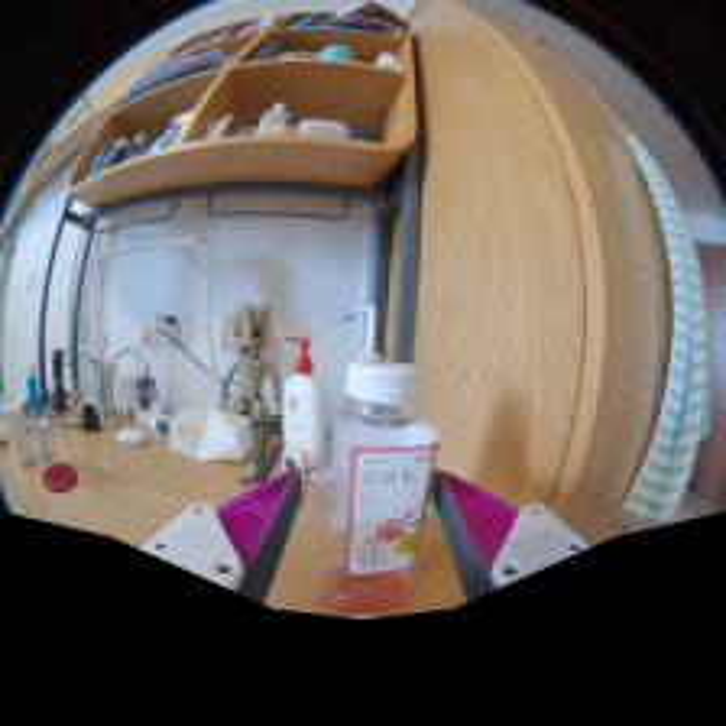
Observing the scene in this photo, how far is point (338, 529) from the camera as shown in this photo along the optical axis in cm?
14.4

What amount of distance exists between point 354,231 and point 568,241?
21.12 inches

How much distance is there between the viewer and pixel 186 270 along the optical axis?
54.0cm

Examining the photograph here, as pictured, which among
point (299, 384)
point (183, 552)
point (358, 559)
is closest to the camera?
point (183, 552)

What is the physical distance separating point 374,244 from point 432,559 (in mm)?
597

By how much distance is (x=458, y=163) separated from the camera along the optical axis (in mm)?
298

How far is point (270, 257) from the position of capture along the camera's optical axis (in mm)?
583

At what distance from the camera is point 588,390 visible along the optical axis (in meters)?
0.147

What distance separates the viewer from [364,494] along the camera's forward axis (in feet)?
0.445

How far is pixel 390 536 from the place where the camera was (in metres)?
0.142

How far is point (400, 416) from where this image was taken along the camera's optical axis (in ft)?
0.484

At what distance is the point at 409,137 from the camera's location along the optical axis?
358mm

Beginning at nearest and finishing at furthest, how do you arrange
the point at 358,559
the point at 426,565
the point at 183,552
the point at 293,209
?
the point at 183,552 < the point at 358,559 < the point at 426,565 < the point at 293,209

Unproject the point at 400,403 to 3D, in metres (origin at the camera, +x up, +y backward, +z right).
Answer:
(-0.021, -0.144, 0.019)

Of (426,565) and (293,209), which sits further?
(293,209)

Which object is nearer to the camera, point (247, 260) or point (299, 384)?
point (299, 384)

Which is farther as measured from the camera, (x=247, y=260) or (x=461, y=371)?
(x=247, y=260)

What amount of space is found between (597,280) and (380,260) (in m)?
0.504

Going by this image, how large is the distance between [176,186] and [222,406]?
484 mm

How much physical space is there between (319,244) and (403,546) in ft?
1.996

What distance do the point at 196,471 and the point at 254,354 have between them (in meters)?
0.220

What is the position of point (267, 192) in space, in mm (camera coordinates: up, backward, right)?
(332, -460, -189)

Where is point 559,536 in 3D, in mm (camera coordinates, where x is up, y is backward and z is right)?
(-63, -67, 70)
